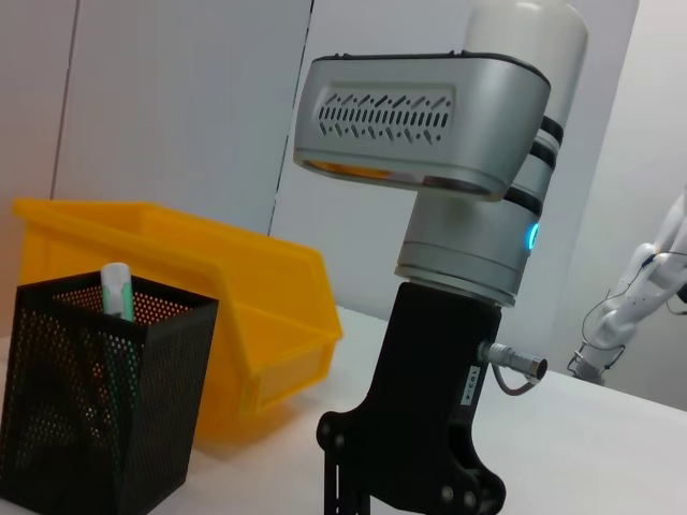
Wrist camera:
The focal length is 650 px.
**Question:** Camera-to-spot at pixel (566, 398) range? I need it in centimetres. No need to be exact.
**Answer:** 68 cm

**Question:** distance from camera to the spot at pixel (246, 496)? I need it in centimetres. No need to be exact.
**Answer:** 38 cm

**Question:** Which of the spot at pixel (300, 234) and the spot at pixel (202, 109) is at the greater distance from the camera?
**Answer:** the spot at pixel (300, 234)

